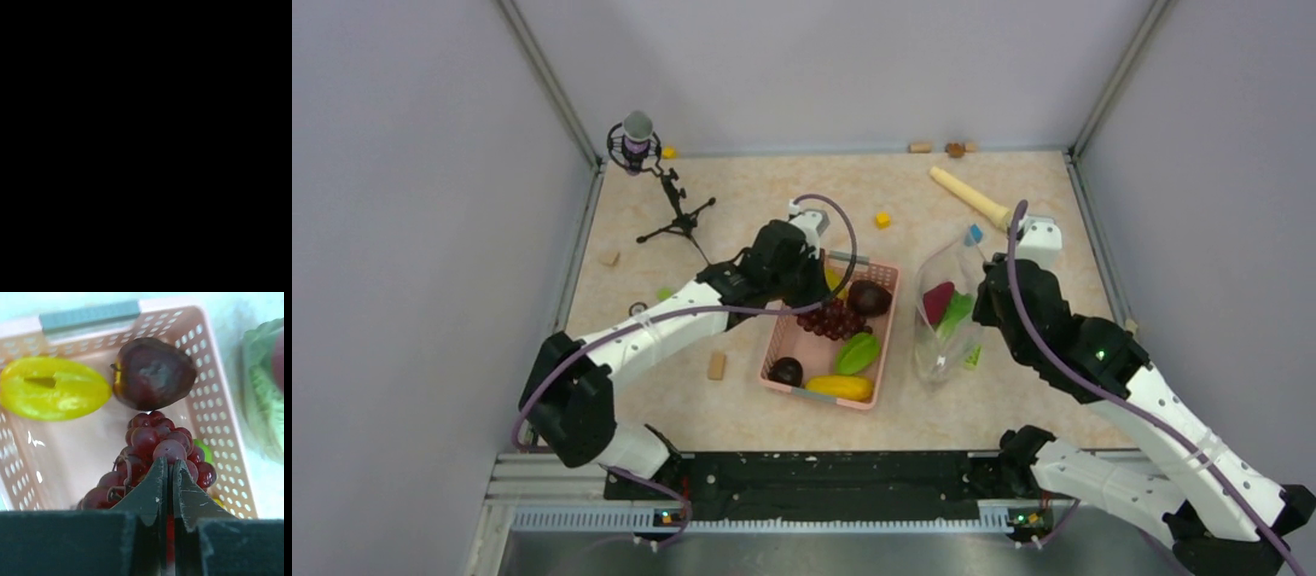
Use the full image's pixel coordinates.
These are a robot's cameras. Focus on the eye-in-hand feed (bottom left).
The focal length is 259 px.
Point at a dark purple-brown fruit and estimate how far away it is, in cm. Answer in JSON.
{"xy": [153, 373], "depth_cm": 23.3}
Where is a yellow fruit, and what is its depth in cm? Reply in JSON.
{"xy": [54, 389], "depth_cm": 22.1}
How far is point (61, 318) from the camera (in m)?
0.194
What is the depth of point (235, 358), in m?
0.352
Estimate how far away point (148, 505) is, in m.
0.082
